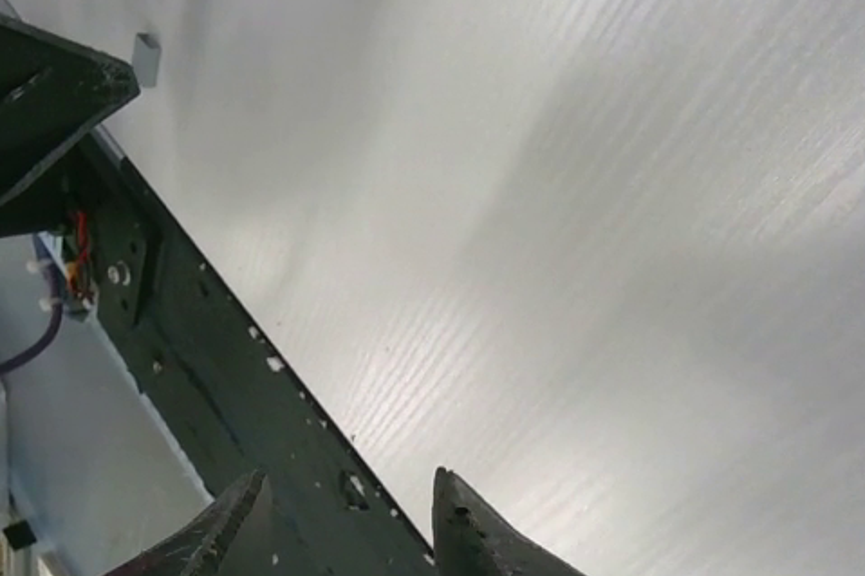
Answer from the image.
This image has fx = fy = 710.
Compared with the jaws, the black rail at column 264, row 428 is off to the left.
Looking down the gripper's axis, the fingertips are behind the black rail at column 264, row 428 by 4.7 in.
